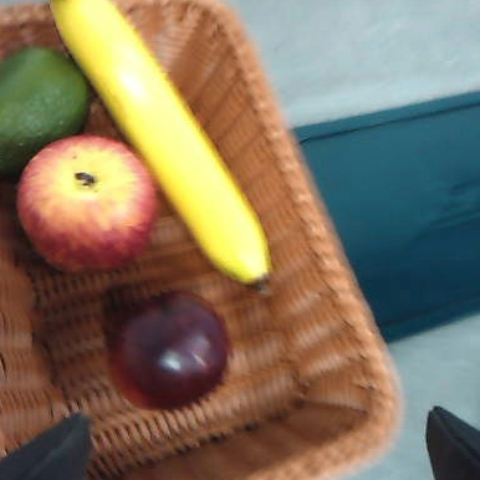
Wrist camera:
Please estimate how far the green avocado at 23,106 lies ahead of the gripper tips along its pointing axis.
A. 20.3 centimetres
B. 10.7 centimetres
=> A
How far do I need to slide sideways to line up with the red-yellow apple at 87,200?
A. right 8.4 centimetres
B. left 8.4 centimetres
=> B
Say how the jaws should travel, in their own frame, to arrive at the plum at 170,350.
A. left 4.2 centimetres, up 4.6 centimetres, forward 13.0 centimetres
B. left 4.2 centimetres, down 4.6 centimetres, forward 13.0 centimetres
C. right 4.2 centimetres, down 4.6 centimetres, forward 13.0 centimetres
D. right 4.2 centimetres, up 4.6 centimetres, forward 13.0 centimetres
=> B
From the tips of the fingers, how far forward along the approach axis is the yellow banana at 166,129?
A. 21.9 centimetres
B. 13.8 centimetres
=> A
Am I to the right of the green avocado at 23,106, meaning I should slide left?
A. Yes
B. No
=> A
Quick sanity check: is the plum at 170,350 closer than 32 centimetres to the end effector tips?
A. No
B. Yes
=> B
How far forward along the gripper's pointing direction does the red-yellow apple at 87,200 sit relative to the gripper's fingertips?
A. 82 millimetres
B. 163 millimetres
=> B
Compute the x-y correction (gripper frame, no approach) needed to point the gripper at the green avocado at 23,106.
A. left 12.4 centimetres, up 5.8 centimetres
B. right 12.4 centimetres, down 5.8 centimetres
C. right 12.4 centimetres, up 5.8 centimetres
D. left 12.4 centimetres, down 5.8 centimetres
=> A
